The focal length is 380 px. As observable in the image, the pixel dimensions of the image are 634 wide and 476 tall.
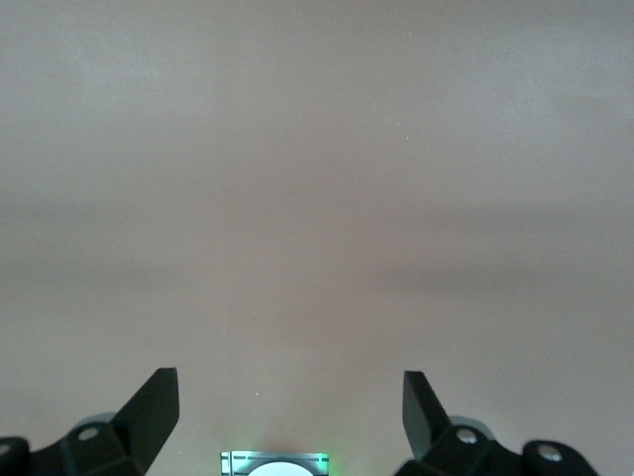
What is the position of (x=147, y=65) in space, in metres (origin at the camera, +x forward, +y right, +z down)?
(0.501, -0.227, -0.229)

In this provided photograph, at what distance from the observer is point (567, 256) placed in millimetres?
581

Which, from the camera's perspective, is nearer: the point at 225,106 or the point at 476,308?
the point at 225,106

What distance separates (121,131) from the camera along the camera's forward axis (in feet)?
1.721

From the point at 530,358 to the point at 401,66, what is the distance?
0.503m

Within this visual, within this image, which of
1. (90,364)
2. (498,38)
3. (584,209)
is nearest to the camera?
(498,38)

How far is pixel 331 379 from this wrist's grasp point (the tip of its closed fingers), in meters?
0.506

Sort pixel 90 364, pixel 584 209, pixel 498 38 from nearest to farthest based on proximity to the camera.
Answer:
pixel 498 38 < pixel 584 209 < pixel 90 364

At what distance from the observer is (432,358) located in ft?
2.058

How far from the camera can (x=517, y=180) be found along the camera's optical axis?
0.548 m

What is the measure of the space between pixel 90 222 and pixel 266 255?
26.3 centimetres

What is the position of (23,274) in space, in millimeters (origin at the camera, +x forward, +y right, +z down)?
(582, -454, 53)

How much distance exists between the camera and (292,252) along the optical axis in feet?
1.892

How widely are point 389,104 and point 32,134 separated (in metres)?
0.493

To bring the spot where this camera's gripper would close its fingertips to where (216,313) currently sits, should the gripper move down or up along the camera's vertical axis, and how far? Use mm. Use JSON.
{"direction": "down", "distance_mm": 57}

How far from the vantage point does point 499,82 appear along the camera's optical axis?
0.511m

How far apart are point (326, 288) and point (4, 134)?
0.501 meters

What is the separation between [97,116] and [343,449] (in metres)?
0.663

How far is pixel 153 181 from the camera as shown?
21.44 inches

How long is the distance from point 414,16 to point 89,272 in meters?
0.589

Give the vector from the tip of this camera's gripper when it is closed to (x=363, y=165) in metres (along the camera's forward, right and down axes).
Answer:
(0.377, 0.072, -0.165)

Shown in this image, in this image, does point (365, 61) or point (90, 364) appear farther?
point (90, 364)

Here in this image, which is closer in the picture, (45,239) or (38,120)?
(38,120)

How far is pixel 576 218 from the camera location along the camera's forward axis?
0.564 m

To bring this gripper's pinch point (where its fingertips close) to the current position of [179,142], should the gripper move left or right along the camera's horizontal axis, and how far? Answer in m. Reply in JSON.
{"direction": "left", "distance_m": 0.183}

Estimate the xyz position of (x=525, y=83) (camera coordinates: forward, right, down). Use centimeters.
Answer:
(51.2, 27.8, -21.0)

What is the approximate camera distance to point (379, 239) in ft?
1.875
